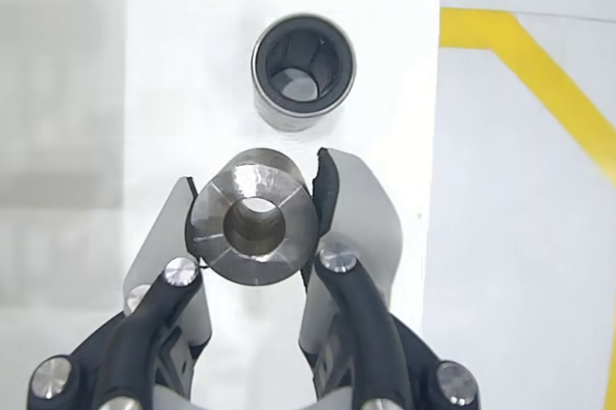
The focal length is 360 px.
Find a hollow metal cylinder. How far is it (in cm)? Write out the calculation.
Position in the image: (254, 226)
Opposite edges: (211, 269), (302, 178)
Size in the image = sqrt((302 - 211)**2 + (269 - 178)**2) = 129 px
Physical size ~ 3.8 cm
Distance = focal length * physical size / size in the image = 360 * 3.8 / 129 = 10.6 cm
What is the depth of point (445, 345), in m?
0.835
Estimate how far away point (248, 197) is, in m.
0.102
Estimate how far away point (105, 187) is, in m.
0.248
